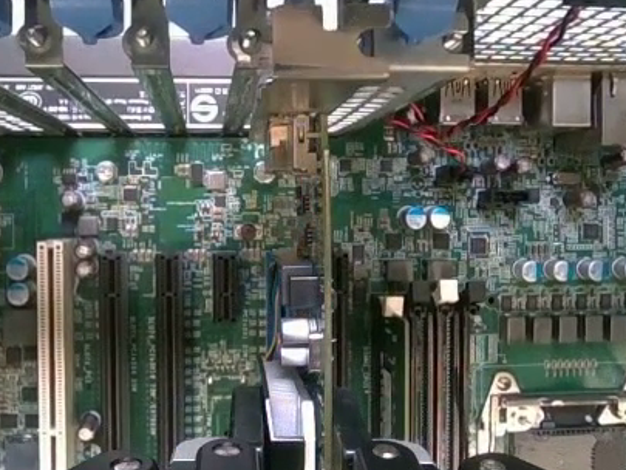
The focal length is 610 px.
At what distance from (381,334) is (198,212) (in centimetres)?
8.3

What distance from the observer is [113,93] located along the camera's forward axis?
0.145m

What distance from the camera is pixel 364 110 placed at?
0.546 feet

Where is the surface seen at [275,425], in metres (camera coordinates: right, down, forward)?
(-0.008, 0.039, 0.126)

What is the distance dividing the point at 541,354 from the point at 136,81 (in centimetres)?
19.1

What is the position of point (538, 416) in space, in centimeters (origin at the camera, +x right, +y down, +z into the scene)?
(8.7, 7.0, 24.7)

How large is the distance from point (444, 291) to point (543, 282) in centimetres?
5.0

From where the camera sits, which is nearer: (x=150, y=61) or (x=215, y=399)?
(x=150, y=61)

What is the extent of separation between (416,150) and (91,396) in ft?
0.498

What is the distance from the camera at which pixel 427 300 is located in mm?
220

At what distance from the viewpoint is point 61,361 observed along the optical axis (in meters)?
0.205

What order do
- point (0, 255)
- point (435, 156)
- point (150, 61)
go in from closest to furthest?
1. point (150, 61)
2. point (0, 255)
3. point (435, 156)

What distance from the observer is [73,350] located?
0.216 m

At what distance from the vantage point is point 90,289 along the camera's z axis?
0.710 ft

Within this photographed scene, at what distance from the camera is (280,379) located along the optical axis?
0.143 meters

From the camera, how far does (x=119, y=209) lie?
0.219m

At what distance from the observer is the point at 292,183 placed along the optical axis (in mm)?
229

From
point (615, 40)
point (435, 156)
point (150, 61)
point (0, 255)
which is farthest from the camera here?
point (435, 156)

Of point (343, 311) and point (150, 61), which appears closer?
point (150, 61)

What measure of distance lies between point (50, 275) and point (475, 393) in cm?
16.6

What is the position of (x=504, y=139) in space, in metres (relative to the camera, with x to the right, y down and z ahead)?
(0.073, -0.037, 0.241)

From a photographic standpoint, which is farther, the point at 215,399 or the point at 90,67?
the point at 215,399
